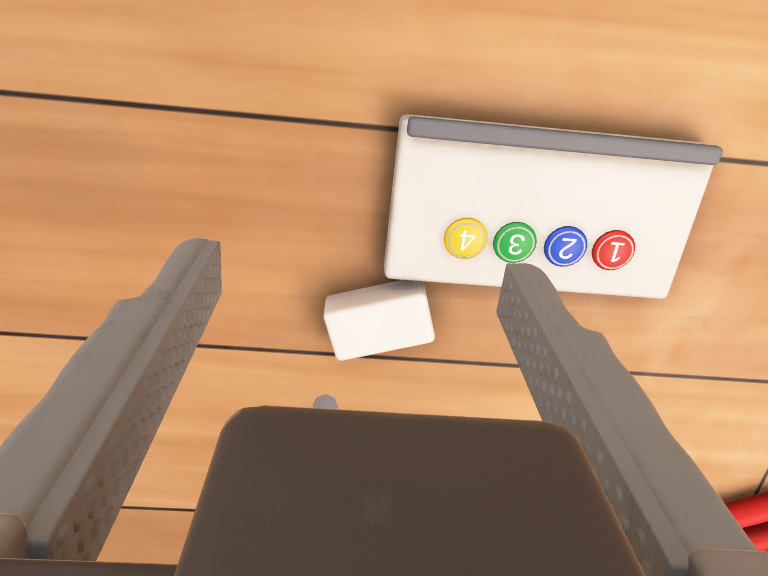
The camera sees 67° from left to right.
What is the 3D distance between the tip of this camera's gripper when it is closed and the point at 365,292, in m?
0.12

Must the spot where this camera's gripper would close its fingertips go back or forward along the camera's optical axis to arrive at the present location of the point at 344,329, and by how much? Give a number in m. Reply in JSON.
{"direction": "forward", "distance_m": 0.107}

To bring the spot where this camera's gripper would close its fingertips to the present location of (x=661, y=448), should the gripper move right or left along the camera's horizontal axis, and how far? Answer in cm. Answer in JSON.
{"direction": "right", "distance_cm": 5.3}

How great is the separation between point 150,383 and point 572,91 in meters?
0.22

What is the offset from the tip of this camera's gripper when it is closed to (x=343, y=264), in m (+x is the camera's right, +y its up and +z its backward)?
(-0.014, 0.009, -0.116)

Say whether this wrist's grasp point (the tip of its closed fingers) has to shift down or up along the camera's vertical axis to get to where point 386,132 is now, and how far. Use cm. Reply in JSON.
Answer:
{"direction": "up", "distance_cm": 6.6}

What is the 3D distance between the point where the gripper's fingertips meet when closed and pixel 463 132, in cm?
10.1

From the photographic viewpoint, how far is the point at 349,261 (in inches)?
11.18

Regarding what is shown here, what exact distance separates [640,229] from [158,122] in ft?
0.72

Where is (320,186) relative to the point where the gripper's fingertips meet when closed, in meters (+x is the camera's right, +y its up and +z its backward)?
(-0.023, 0.044, -0.098)

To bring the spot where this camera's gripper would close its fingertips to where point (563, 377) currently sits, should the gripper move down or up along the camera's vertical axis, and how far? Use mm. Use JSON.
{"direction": "down", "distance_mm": 22}

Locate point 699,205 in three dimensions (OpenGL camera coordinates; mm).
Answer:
(144, 38, -264)

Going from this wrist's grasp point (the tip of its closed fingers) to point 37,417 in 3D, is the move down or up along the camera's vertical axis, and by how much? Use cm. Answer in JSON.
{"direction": "down", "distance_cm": 2.3}

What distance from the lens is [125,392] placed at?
99mm

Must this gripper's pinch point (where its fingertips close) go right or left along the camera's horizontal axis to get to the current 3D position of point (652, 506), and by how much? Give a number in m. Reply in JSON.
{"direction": "right", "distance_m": 0.047}

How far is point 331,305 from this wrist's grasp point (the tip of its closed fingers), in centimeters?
11.3

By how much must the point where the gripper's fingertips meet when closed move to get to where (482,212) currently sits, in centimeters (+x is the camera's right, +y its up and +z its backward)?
(5.0, 3.1, -9.2)

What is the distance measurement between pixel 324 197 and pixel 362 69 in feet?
0.19

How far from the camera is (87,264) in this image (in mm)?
280

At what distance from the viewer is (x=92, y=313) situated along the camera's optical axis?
0.958 feet
